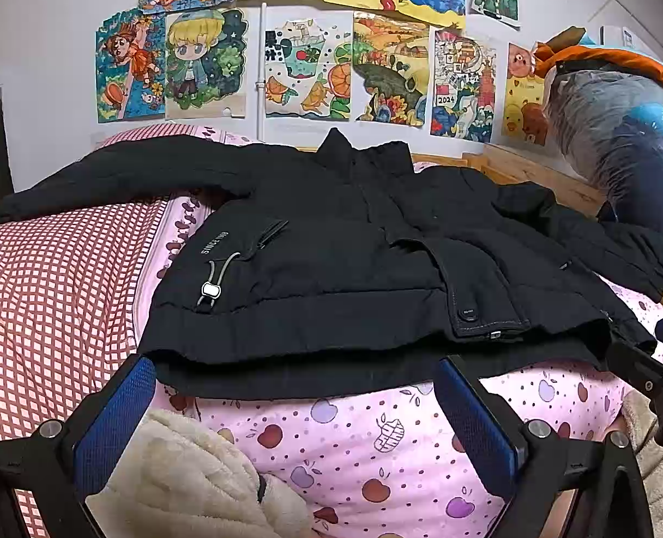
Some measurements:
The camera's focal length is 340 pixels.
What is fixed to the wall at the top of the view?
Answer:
A row of colourful drawings is fixed to the wall.
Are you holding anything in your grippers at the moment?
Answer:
No, my grippers are open and empty.
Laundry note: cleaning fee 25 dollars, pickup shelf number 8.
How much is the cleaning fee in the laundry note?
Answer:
25 dollars
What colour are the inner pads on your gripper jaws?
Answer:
Dark blue
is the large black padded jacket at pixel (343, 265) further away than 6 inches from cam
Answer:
yes
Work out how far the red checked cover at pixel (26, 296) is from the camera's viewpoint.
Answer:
8.0 inches
